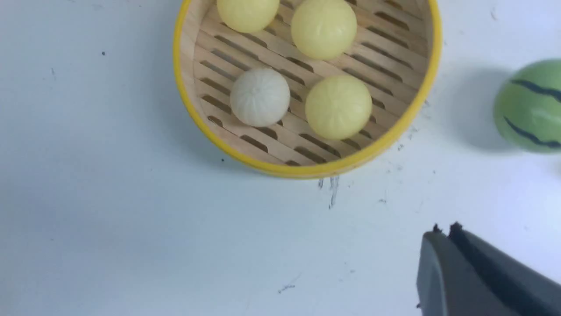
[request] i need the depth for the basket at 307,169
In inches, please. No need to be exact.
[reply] 13
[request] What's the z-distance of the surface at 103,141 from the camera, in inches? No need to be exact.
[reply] 17
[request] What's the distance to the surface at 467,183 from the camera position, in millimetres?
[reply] 361
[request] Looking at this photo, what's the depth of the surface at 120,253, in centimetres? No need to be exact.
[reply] 43
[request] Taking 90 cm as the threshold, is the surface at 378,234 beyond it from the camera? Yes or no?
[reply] No.
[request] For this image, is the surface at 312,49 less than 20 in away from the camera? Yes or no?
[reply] Yes.
